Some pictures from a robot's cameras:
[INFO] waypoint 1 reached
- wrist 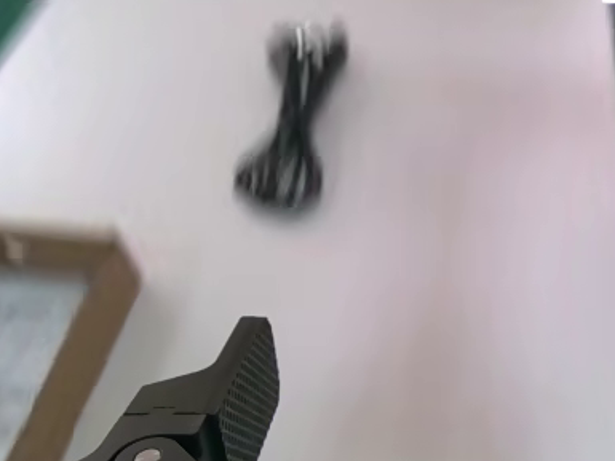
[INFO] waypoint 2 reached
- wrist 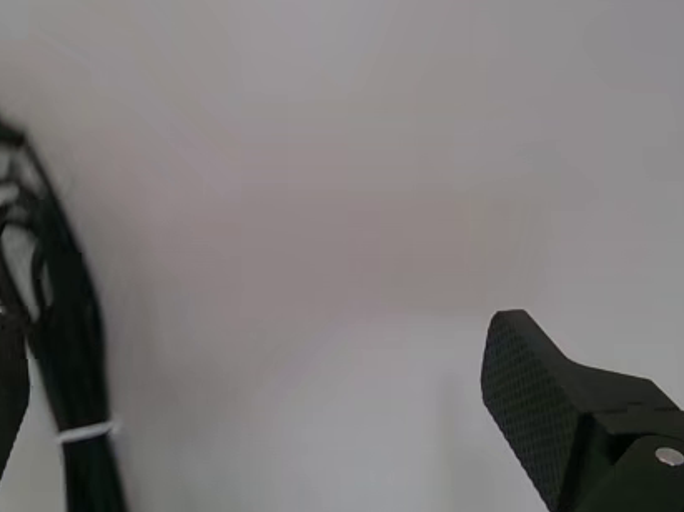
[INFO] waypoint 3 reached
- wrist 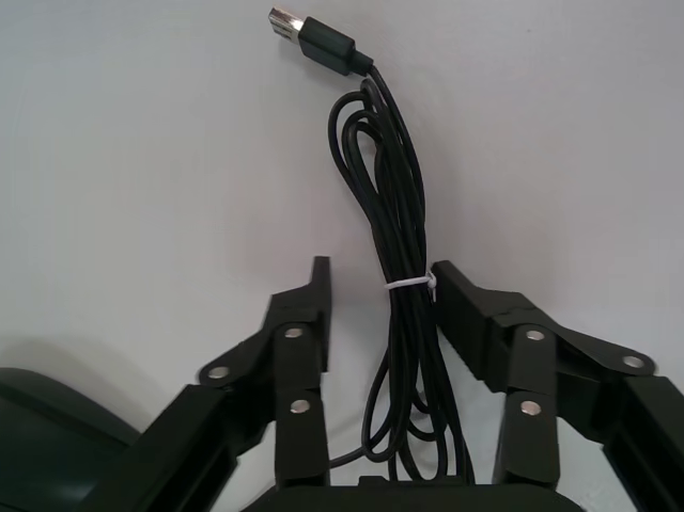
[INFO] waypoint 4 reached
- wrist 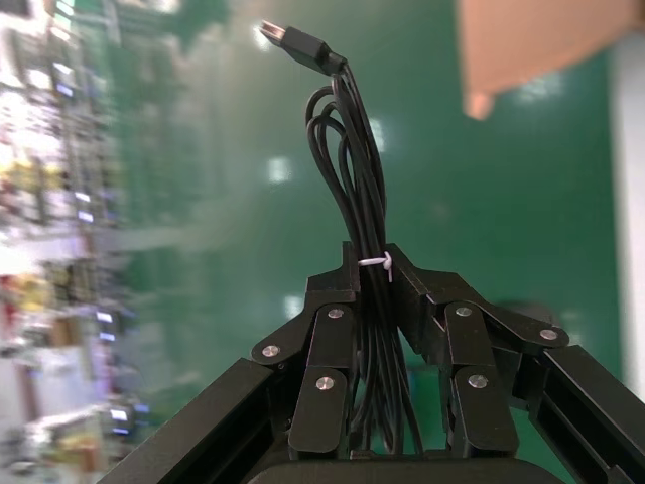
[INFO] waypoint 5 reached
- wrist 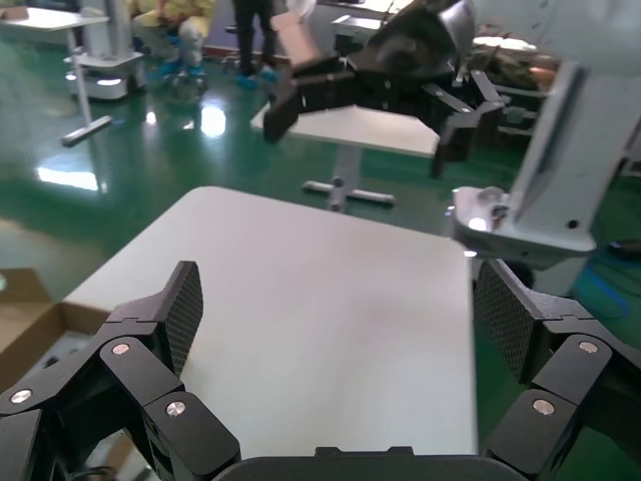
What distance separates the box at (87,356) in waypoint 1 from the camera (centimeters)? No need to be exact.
The depth is 46 centimetres.
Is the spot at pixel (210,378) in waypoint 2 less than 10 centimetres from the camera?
no
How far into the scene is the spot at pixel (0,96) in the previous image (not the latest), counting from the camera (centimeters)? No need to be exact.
Looks like 265 centimetres.
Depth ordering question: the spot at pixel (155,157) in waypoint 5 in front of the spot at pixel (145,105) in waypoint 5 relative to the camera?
yes
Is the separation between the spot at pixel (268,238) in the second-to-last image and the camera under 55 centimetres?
no
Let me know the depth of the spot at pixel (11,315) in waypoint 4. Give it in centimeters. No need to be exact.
It's about 274 centimetres away.
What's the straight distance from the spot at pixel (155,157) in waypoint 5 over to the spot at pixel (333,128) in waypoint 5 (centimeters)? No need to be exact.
It's about 197 centimetres.
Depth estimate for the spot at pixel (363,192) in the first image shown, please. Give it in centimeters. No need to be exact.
54 centimetres or so.
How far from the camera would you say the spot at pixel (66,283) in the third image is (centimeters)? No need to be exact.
Roughly 20 centimetres.
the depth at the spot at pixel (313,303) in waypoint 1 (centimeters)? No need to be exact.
That's 48 centimetres.
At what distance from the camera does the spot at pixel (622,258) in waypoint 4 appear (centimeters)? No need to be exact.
Close to 43 centimetres.
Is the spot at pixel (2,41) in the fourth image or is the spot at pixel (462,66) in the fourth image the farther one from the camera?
I'd go with the spot at pixel (2,41) in the fourth image.
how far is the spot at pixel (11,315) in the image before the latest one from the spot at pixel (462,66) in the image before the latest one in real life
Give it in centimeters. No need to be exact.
About 309 centimetres apart.
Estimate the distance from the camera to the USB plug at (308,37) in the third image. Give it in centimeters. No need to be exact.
It's roughly 16 centimetres from the lens.
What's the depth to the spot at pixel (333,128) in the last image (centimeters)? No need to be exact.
Maybe 144 centimetres.
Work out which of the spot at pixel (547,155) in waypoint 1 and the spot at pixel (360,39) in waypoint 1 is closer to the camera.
The spot at pixel (547,155) in waypoint 1, by the look of it.
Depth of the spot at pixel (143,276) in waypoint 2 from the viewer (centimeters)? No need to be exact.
About 20 centimetres.
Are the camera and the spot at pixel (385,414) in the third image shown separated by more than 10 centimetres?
yes
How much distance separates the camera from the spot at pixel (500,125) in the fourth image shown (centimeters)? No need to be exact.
Close to 52 centimetres.
